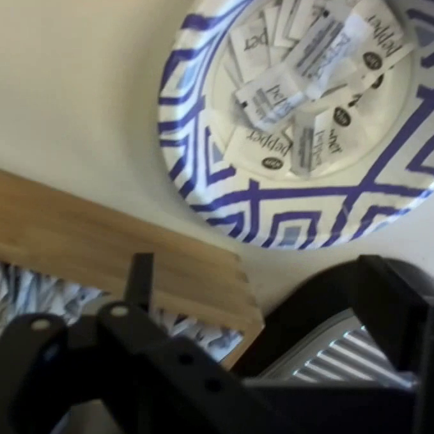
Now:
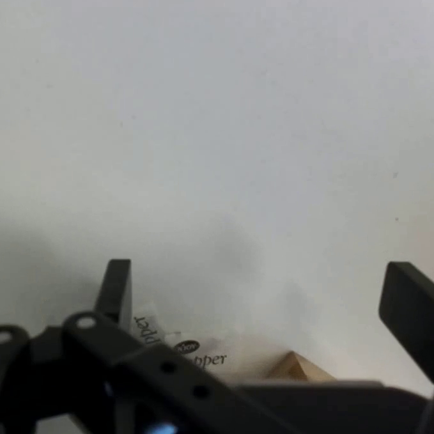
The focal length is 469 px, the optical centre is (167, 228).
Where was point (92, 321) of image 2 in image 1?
on the gripper
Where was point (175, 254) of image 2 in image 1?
out of view
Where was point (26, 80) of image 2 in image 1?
out of view
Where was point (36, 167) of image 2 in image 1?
out of view
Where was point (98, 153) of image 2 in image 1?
out of view
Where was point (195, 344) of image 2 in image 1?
out of view
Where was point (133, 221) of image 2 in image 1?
out of view
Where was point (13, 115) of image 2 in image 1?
out of view
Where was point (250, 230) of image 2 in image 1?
out of view
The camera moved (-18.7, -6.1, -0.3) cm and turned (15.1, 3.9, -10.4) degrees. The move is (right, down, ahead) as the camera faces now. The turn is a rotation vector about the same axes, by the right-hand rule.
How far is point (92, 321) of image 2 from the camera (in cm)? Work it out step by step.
Same point in image 1: it moves with the camera, so can't triangulate
Depth by eye ≈ 11.5 cm
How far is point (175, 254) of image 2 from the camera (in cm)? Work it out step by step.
Same point in image 1: out of view, so can't triangulate
Depth by eye ≈ 21.1 cm
